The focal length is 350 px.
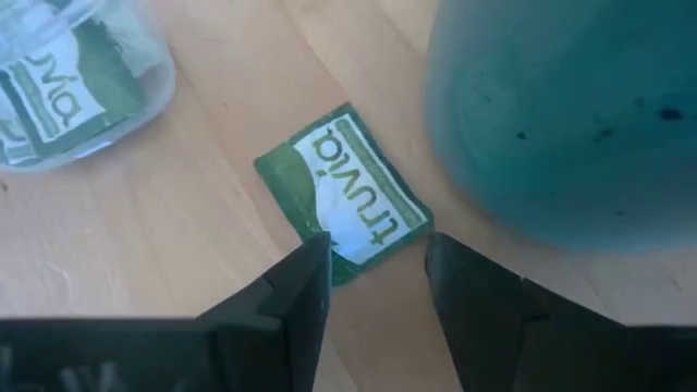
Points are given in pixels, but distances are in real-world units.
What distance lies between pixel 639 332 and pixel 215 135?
110 millimetres

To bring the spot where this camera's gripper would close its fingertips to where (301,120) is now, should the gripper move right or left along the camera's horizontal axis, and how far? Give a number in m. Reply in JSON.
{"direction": "left", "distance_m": 0.025}

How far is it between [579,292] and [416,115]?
6.7 cm

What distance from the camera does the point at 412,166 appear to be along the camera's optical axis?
10.6 centimetres

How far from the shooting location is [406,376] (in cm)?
9.0

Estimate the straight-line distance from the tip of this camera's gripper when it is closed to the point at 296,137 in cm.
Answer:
4.5

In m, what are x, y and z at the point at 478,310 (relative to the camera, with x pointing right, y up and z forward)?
(0.028, -0.024, 0.074)

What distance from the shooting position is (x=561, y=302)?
64 mm

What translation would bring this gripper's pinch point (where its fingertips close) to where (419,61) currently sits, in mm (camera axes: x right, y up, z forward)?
(13, 62, 7)

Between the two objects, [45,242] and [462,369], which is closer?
[462,369]

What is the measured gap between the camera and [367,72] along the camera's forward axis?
11.6cm

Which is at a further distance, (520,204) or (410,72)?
(410,72)

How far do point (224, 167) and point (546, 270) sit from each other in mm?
97

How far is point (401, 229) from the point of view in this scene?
0.326 ft

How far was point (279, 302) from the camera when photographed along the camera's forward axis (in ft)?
0.21

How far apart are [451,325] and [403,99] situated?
0.222ft

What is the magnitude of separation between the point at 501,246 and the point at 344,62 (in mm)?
75

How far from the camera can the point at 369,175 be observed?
10.4cm

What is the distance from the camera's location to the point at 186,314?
9.8 cm

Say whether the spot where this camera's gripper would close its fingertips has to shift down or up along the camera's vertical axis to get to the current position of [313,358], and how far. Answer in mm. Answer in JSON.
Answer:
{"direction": "down", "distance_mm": 19}

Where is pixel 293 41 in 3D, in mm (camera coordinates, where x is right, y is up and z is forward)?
(-18, 52, 121)

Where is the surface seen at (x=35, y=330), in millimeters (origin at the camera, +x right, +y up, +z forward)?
(-31, -13, 35)

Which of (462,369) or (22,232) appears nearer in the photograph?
(462,369)

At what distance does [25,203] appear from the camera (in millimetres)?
110

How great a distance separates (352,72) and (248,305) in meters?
0.08
